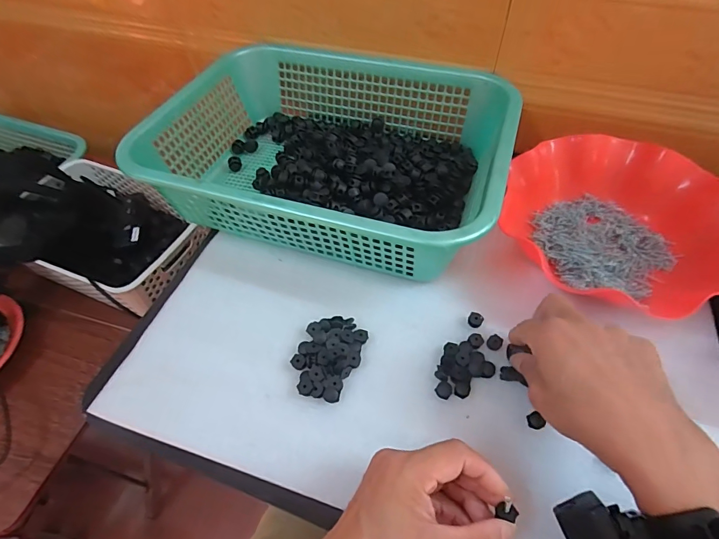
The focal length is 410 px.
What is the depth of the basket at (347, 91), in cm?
48.2
